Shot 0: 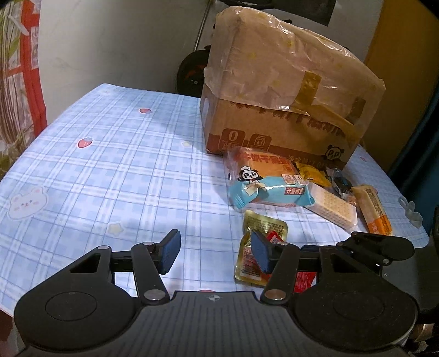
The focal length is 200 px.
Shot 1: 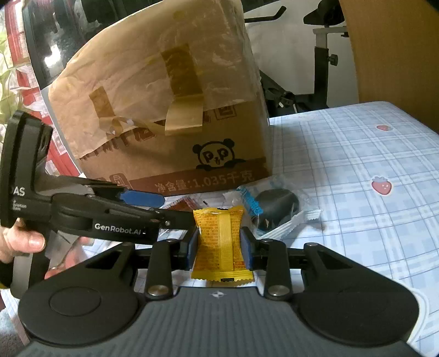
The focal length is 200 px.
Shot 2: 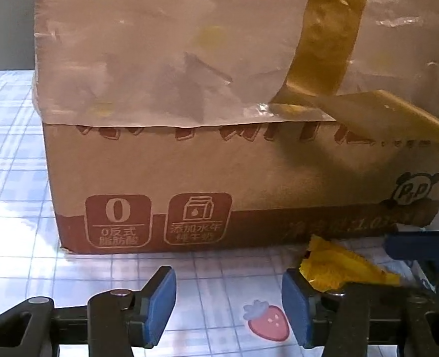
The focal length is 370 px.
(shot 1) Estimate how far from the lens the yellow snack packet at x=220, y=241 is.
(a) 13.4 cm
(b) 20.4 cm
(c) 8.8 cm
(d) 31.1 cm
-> (a) 13.4 cm
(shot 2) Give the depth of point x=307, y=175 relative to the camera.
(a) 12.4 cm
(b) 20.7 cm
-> (b) 20.7 cm
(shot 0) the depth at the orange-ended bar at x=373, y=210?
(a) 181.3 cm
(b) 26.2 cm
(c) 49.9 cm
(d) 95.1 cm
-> (b) 26.2 cm
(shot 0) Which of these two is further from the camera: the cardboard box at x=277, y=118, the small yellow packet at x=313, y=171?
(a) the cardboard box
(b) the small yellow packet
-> (b) the small yellow packet
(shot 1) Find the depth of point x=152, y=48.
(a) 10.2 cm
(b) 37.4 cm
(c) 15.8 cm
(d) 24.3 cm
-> (c) 15.8 cm
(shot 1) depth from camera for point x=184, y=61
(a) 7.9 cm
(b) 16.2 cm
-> (b) 16.2 cm
